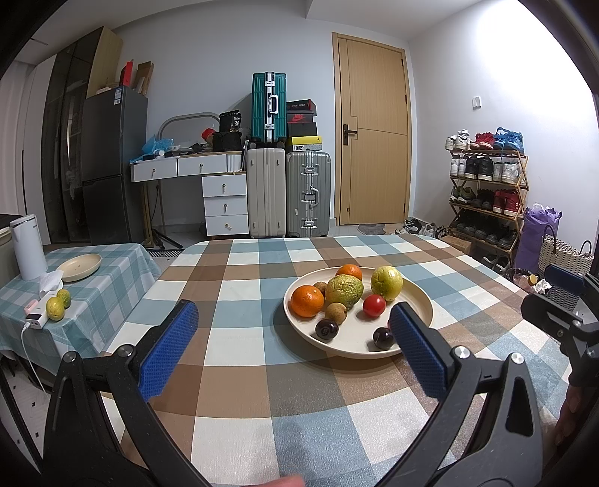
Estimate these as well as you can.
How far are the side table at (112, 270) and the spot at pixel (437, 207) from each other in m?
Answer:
2.62 m
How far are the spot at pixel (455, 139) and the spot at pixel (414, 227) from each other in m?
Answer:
1.02 m
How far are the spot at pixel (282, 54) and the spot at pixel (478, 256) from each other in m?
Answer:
2.55 m
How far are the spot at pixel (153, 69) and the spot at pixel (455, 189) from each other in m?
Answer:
3.12 m
